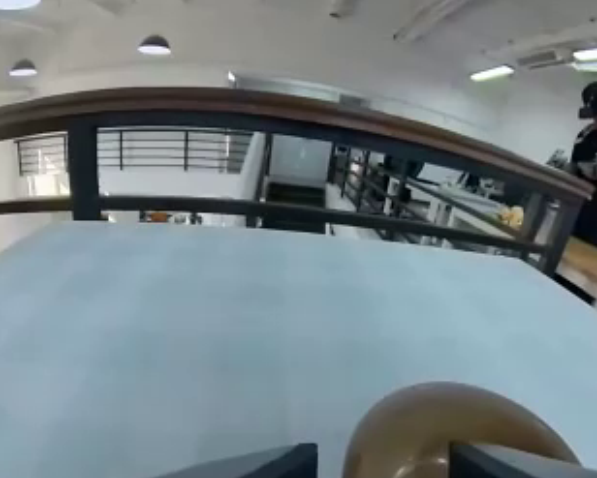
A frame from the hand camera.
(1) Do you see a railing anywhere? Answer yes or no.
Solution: yes
